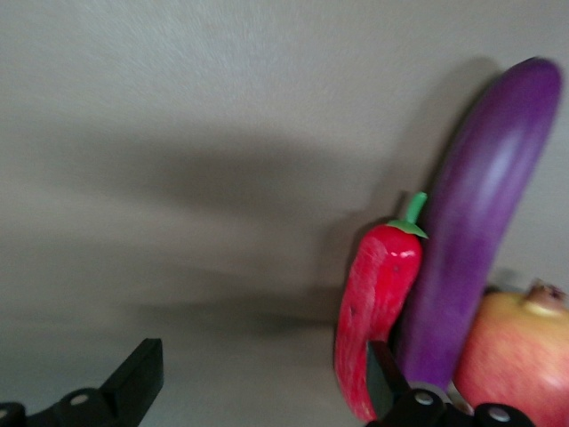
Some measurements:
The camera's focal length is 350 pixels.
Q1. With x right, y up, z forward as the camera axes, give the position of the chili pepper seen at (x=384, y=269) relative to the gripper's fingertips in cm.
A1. (5.9, 3.6, 0.9)

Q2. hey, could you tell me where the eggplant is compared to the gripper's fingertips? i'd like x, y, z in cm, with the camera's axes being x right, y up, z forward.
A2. (10.6, 9.4, -0.7)

